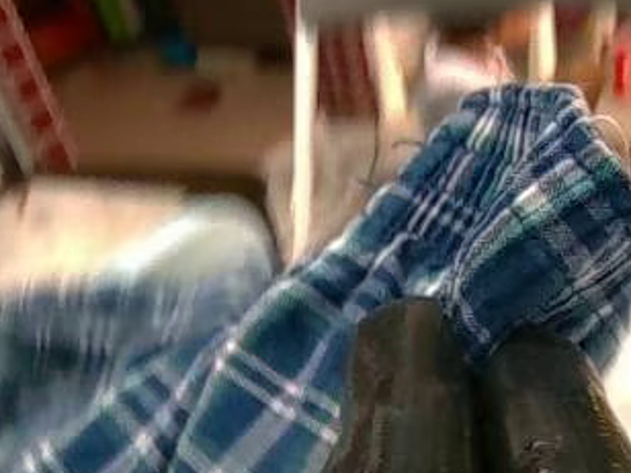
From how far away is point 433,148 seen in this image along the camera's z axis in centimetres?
13.2

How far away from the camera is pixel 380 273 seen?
0.406 feet

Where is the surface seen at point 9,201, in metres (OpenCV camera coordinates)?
(-0.361, -0.039, 1.044)

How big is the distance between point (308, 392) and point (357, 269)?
0.065ft

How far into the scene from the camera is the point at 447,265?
0.116 meters

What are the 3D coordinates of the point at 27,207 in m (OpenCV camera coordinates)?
(-0.330, -0.031, 1.013)

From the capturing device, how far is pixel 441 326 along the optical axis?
8.5cm

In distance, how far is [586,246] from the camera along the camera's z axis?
3.45 inches

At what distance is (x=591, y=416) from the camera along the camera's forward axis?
0.225 ft

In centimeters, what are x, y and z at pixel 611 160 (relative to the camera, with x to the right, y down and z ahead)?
(3.3, -0.9, 9.2)

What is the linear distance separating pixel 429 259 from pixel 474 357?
0.121 feet

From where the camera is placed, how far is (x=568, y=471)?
0.061m

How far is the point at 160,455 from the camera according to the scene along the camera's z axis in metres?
0.132

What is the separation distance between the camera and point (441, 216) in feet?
0.397
